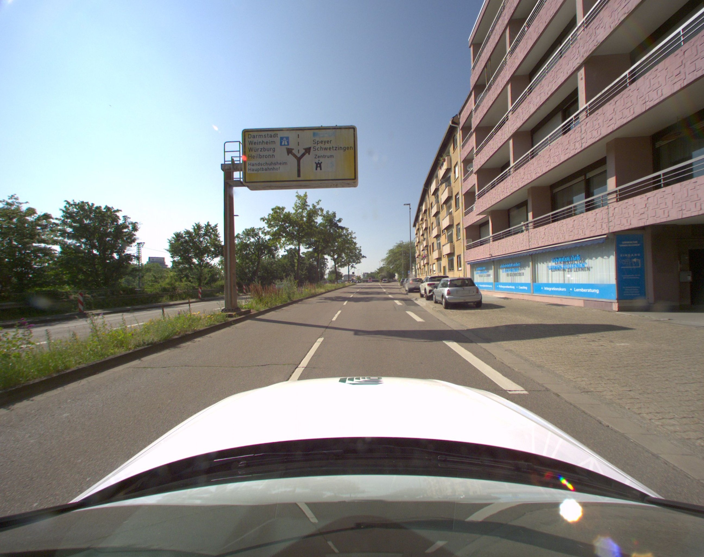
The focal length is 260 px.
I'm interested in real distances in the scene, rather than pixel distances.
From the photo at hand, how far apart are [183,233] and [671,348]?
1360 inches

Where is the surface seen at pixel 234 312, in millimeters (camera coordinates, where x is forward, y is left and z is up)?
(10591, 4927, -1420)

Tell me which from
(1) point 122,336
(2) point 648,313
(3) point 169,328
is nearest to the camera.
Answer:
(1) point 122,336

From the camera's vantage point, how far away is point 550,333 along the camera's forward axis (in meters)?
6.51

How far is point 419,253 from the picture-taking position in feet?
184

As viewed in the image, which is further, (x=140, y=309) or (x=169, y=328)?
(x=140, y=309)

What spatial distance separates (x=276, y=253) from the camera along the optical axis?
158 ft

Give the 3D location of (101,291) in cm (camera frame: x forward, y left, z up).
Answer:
(1908, 1853, -101)

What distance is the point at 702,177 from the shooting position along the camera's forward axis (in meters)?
6.25

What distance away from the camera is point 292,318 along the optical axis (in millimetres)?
10344

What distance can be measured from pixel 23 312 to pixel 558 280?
86.7 ft

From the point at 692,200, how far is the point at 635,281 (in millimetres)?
3114

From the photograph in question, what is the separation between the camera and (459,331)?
24.3ft

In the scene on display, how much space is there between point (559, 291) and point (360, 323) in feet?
29.3

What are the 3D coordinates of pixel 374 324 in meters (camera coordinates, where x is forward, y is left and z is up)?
(8.75, -0.58, -1.57)

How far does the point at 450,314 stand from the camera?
1083 centimetres

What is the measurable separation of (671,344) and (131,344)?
1073cm

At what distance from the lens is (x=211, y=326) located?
7.97 m

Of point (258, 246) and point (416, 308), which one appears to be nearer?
point (416, 308)

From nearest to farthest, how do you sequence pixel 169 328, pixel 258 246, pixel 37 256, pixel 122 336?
pixel 122 336 → pixel 169 328 → pixel 37 256 → pixel 258 246

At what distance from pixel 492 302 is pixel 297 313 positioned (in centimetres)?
988

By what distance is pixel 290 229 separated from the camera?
2557 cm

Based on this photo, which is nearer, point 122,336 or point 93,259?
point 122,336
